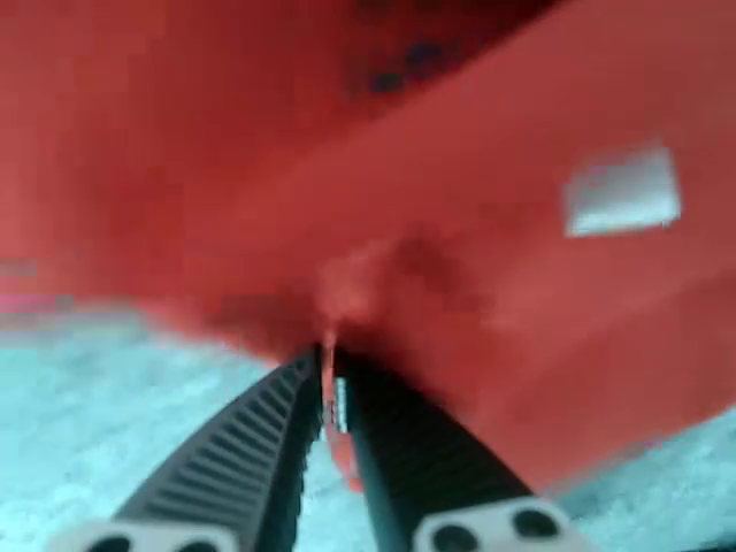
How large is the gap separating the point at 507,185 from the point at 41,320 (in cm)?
9.8

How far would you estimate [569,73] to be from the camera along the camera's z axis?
0.293 ft

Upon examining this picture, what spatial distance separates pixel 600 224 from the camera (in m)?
0.112

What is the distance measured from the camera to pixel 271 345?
0.120 meters

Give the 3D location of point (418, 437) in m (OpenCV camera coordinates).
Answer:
(0.010, 0.030, 0.098)

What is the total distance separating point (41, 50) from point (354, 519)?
6.19 inches

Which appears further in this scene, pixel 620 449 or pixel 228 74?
pixel 620 449

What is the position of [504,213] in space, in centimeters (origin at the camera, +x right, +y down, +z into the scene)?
(2.8, -1.3, 10.7)

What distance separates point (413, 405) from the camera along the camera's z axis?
0.354 ft

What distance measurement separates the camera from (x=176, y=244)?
0.100 meters

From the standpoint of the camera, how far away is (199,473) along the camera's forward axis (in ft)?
0.285

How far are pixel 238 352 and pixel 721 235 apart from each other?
11.3cm

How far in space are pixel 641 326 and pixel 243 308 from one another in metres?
0.100

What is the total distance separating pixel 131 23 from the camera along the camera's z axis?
0.076 m

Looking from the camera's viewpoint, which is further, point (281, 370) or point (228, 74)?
point (281, 370)

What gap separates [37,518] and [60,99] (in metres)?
0.133

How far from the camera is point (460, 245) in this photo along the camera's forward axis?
0.110 meters

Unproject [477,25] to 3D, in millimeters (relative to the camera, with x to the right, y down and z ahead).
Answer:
(18, -40, 83)

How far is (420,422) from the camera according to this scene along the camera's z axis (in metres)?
0.102

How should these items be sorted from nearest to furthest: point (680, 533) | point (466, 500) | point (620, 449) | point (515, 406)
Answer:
point (466, 500) < point (515, 406) < point (620, 449) < point (680, 533)

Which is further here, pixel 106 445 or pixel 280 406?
pixel 106 445

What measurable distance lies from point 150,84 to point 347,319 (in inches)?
2.44

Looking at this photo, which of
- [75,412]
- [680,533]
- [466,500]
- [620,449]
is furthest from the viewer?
[680,533]
